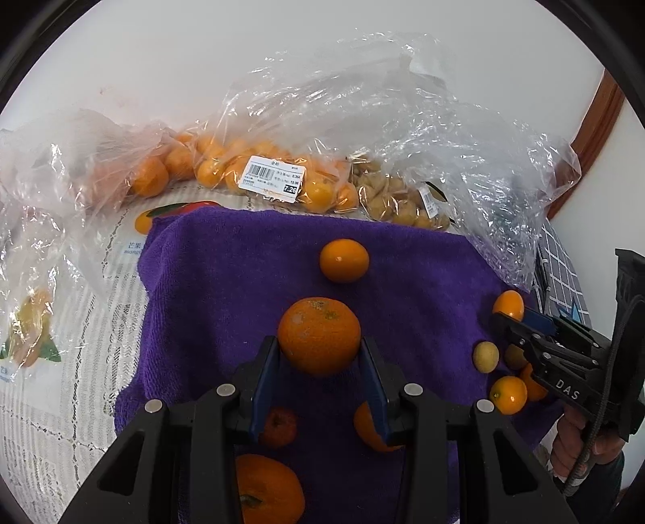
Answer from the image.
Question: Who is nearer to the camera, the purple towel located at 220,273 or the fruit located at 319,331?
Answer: fruit

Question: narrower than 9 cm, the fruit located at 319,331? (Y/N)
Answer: Y

